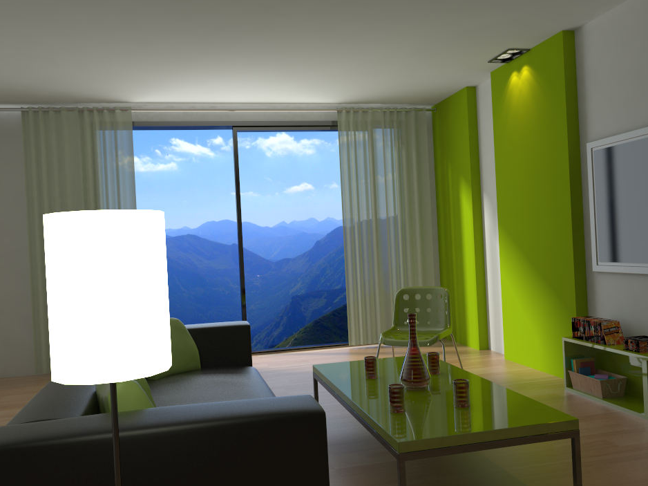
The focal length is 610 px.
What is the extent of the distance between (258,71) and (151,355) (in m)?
4.16

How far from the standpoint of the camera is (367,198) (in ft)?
21.9

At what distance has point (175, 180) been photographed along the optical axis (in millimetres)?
12326

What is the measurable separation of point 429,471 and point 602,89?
2.93 meters

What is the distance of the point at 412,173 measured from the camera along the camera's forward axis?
6795mm

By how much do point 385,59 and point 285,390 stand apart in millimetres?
2811

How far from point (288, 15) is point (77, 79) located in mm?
2236

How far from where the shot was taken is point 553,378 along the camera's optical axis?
15.6 ft

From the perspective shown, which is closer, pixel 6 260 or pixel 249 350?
pixel 249 350

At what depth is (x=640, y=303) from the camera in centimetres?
403

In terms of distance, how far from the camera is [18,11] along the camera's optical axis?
12.2ft

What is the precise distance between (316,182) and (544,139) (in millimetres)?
8188

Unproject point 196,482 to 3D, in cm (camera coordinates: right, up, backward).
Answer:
(-38, -71, -181)

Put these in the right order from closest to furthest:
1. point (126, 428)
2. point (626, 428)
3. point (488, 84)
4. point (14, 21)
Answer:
point (126, 428)
point (626, 428)
point (14, 21)
point (488, 84)

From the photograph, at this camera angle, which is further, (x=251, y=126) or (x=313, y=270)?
(x=313, y=270)

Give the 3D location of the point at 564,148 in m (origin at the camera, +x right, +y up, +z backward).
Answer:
(1.80, 0.71, -4.59)

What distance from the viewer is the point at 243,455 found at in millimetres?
1847

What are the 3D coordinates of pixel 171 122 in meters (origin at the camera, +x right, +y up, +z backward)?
(-1.57, 1.24, -6.33)

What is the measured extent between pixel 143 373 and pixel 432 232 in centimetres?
577

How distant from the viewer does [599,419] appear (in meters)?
3.67

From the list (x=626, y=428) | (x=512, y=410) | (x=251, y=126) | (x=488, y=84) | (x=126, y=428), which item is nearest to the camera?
(x=126, y=428)

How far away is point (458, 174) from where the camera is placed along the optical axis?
20.9ft

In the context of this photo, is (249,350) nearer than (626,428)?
No
